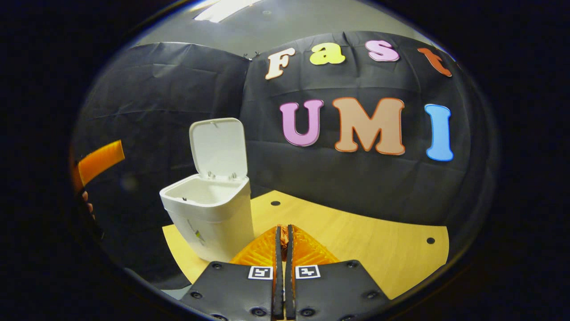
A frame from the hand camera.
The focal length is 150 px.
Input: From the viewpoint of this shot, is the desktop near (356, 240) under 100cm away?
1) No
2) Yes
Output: 2
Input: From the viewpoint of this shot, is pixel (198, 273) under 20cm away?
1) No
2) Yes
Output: 1
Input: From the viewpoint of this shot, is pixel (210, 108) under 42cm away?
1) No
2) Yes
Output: 1
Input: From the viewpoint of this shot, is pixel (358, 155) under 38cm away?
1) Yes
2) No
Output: 2
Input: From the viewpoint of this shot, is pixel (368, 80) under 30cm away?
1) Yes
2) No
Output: 2
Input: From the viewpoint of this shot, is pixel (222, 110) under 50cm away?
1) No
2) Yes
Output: 1
